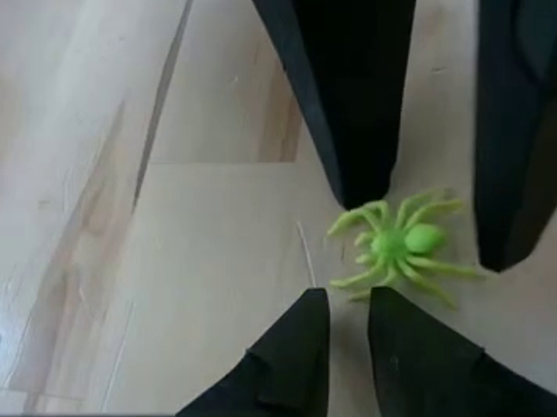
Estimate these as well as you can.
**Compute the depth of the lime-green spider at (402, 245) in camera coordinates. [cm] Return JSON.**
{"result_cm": 10.8}

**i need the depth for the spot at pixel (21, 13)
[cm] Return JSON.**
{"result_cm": 18.8}

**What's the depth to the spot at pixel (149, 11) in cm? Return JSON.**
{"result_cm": 16.8}

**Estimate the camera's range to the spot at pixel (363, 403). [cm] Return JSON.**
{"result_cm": 10.1}

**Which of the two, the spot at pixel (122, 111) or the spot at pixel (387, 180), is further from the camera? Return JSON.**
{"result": "spot at pixel (122, 111)"}

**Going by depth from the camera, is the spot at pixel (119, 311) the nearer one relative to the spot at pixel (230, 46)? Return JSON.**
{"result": true}

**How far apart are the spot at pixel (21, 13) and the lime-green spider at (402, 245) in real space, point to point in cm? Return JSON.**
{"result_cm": 16.3}

